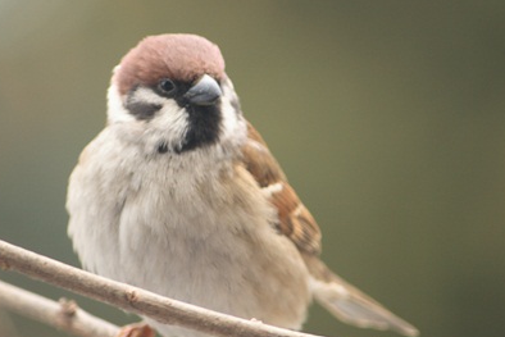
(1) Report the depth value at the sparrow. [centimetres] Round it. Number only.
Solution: 30
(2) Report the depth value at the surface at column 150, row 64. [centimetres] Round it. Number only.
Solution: 29
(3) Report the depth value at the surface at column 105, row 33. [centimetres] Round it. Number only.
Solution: 34
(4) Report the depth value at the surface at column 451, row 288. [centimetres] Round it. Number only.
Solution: 30
